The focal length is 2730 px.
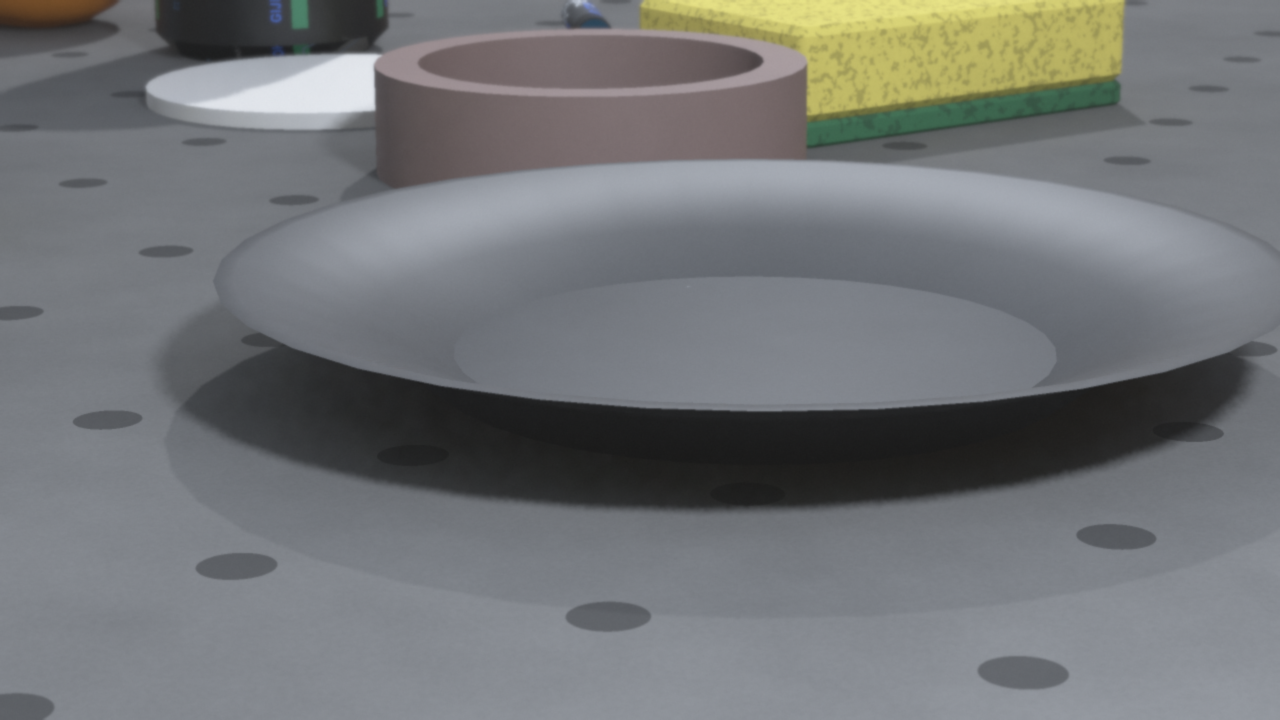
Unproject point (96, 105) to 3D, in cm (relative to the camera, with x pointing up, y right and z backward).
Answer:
(6.4, -13.7, -68.5)

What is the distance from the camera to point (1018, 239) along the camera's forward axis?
1.575ft

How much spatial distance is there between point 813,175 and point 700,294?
4.9cm

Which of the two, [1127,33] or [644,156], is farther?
[1127,33]

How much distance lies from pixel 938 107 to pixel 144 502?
31.3 centimetres

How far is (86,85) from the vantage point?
71.5 centimetres

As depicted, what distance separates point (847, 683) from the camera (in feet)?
1.02

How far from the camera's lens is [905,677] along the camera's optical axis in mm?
313

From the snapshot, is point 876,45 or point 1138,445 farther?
point 876,45

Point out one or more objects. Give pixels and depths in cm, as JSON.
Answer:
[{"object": "coaster", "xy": [271, 93], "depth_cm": 67.7}, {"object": "sponge", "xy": [924, 57], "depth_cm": 63.8}]

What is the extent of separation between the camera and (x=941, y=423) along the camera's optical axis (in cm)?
38.5

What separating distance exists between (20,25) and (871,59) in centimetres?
29.8

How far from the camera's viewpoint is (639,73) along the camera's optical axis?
0.64 m

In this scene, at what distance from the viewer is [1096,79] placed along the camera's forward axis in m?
0.67

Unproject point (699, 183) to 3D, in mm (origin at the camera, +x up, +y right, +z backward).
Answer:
(33, 11, -509)

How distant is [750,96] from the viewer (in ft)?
1.86

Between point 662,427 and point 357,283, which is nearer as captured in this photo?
point 662,427

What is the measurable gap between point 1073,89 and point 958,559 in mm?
337
